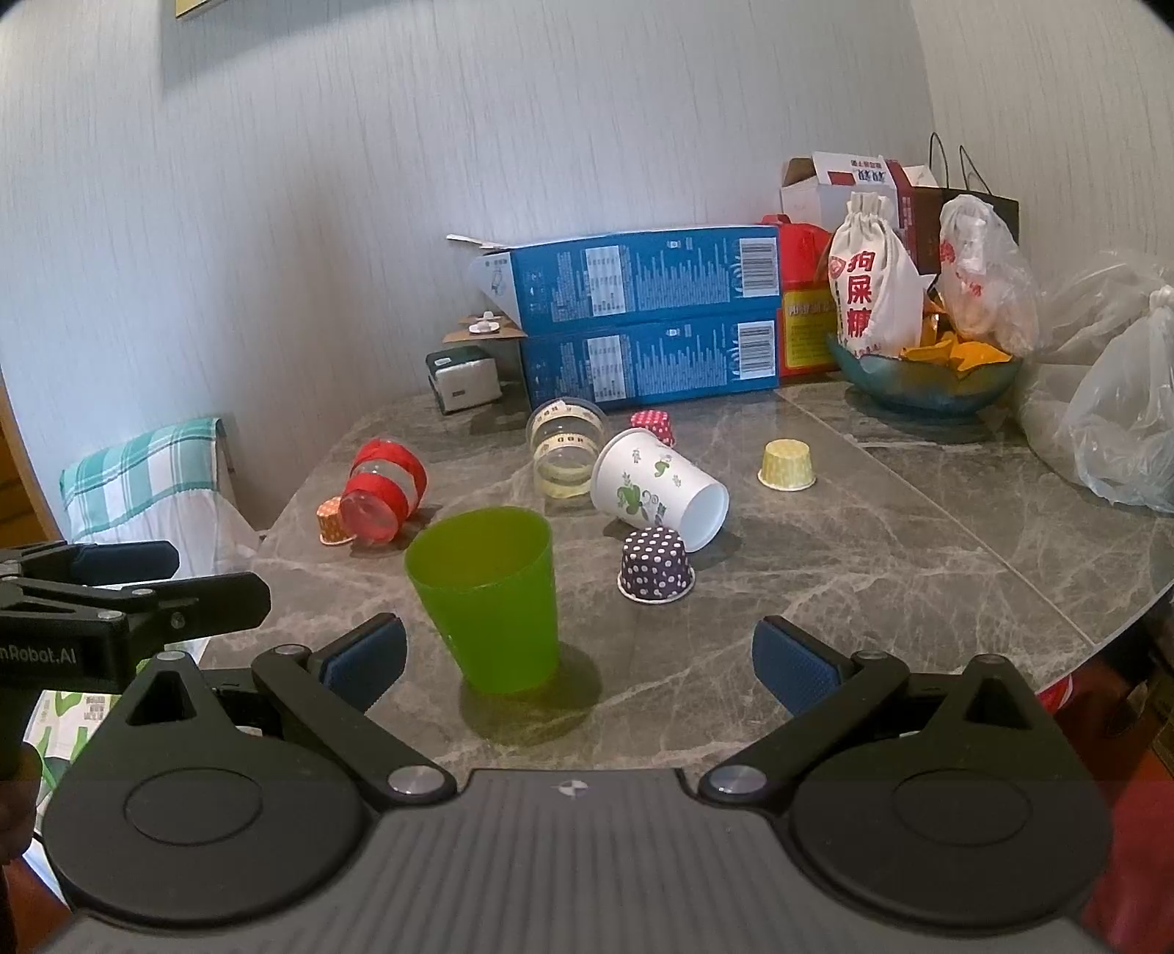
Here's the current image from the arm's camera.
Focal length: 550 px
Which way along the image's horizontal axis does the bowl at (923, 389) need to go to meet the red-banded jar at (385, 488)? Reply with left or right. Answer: Left.
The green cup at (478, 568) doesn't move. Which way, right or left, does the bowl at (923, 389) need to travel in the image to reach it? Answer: Left.
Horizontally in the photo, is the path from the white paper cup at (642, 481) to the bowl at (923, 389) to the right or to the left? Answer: Right.
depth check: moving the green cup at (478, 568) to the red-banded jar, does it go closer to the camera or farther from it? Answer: Farther.
